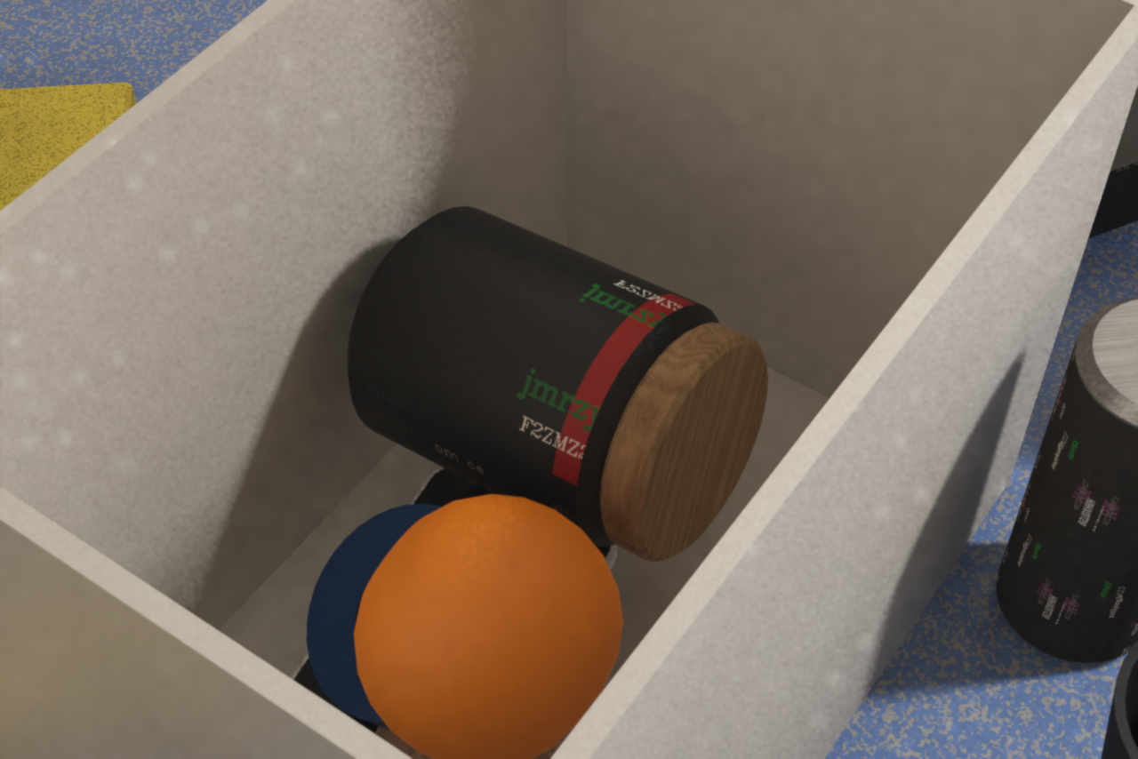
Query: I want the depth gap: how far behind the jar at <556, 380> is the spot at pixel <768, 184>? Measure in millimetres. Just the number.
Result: 93
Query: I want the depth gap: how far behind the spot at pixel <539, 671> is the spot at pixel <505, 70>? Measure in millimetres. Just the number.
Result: 149
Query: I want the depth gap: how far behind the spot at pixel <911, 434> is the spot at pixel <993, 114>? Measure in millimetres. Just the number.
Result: 76
